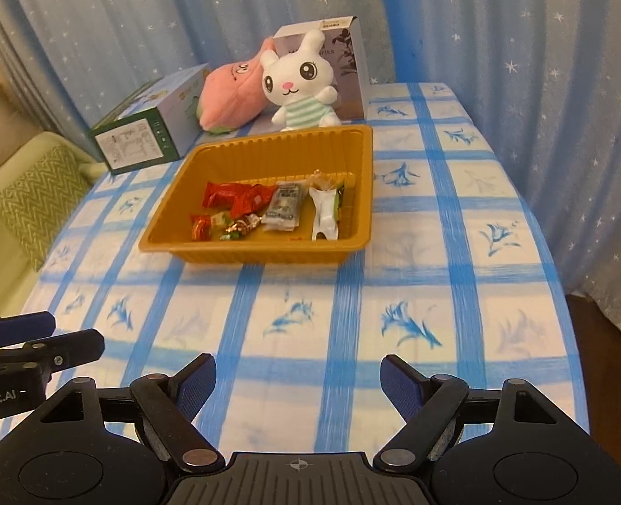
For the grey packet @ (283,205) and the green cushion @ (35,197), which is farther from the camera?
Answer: the green cushion
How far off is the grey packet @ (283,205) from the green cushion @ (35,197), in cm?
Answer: 118.2 centimeters
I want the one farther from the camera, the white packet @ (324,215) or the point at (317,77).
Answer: the point at (317,77)
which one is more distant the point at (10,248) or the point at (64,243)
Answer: the point at (10,248)
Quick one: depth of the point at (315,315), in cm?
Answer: 34.0 centimeters
